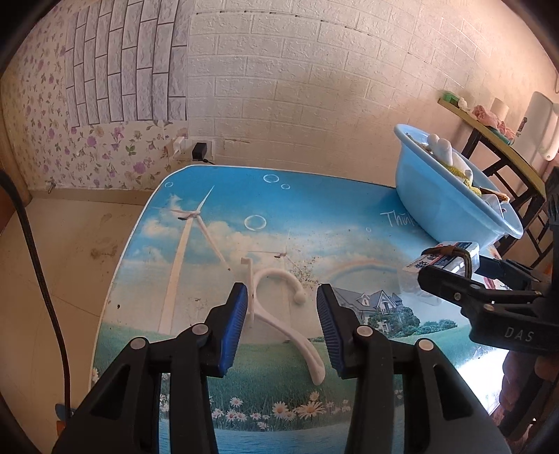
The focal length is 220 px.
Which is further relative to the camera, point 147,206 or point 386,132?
point 386,132

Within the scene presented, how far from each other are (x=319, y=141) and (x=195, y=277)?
69.1 cm

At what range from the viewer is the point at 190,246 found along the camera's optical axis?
176 mm

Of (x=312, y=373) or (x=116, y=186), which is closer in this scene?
(x=312, y=373)

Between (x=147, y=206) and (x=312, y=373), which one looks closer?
(x=312, y=373)

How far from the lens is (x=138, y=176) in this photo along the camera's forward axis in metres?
0.801

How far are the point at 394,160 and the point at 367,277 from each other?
759 millimetres

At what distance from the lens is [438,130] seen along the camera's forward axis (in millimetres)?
613

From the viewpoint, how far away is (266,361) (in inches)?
4.81

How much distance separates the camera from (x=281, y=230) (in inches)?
8.09

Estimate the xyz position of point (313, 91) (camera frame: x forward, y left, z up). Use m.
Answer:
(0.573, -0.103, 0.452)

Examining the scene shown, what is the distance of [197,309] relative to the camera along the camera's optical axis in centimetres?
13.9

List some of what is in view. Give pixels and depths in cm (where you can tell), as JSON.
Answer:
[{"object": "printed table", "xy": [217, 195], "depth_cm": 22.8}, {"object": "white plastic hanger", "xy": [283, 327]}]

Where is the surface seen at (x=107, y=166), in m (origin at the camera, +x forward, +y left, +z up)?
(0.736, 0.827, 0.317)

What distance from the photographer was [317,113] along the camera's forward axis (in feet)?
2.071

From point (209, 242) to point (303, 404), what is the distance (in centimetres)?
14.9

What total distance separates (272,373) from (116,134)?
987 millimetres

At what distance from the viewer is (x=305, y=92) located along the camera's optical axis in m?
0.577
